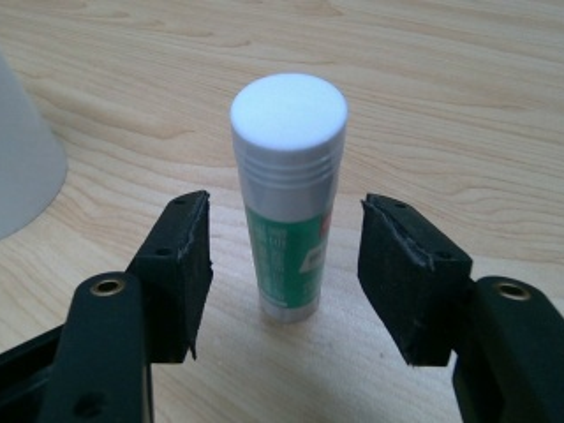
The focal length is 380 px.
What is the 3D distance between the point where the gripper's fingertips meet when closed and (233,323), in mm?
60

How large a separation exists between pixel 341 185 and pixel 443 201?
0.048m

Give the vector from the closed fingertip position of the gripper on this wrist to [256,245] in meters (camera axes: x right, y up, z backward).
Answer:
(-0.009, -0.004, -0.004)

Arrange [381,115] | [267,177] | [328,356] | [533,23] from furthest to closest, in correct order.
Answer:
[533,23] → [381,115] → [328,356] → [267,177]

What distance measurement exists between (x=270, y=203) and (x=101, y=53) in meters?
0.254

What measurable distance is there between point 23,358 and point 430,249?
0.077 m

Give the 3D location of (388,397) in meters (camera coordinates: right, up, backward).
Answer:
(0.037, -0.066, -0.138)

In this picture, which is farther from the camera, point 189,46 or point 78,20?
point 78,20

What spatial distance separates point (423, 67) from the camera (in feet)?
0.824

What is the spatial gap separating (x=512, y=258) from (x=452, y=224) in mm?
27

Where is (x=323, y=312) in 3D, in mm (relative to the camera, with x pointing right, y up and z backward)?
(16, -41, -156)

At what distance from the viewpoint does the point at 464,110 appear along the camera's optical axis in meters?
0.226

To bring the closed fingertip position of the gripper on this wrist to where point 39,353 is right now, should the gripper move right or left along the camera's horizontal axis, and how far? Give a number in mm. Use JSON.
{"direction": "left", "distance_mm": 43}

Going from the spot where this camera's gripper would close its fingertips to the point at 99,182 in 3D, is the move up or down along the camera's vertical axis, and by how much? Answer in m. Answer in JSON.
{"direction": "up", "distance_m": 0.022}

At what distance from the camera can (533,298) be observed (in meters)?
0.070

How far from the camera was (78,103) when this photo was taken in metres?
0.243

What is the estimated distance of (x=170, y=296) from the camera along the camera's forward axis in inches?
2.90

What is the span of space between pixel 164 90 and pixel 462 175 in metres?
0.184

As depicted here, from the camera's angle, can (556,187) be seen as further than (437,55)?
No

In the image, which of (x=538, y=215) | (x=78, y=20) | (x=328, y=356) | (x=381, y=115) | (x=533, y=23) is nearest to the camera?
(x=328, y=356)

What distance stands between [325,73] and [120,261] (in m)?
0.172

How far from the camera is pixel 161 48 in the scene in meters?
0.277

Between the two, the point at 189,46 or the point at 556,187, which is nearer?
the point at 556,187

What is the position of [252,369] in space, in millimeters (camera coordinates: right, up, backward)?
(-11, -59, -143)

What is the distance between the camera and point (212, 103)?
0.237 metres

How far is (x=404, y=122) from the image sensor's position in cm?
22.1

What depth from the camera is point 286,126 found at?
0.083 m
